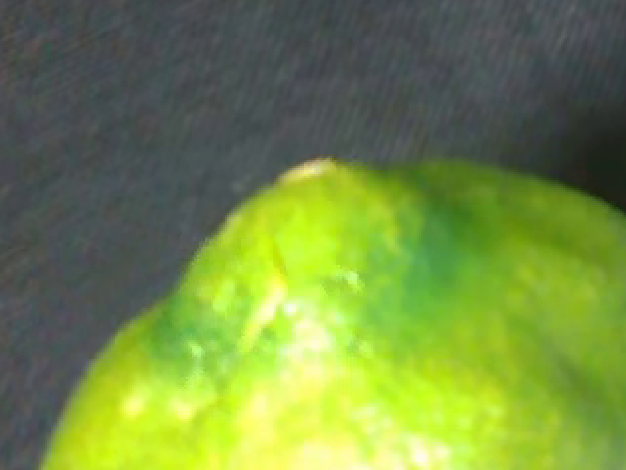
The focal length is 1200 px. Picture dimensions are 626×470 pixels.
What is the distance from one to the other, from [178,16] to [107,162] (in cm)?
3.0

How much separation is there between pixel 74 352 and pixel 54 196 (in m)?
0.029

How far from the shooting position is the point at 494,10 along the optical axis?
221mm

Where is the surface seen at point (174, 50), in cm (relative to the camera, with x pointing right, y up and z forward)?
(-2.5, 3.4, 22.2)

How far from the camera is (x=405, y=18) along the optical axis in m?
0.220

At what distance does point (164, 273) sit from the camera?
0.224 meters

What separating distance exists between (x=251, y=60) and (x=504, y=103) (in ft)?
0.156

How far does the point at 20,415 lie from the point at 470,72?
10.5 centimetres

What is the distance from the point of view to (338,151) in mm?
222

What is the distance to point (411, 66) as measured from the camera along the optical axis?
0.221 metres

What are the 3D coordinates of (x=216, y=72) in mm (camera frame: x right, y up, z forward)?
(-18, 30, 222)

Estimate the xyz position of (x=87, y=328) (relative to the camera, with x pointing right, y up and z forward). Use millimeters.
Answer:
(-41, -17, 225)

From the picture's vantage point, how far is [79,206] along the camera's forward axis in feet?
0.732

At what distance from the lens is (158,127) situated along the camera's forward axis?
0.730ft

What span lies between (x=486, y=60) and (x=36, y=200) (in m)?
0.086

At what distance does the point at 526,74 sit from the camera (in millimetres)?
222

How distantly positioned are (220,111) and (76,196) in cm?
3.0

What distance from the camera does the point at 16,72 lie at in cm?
22.1
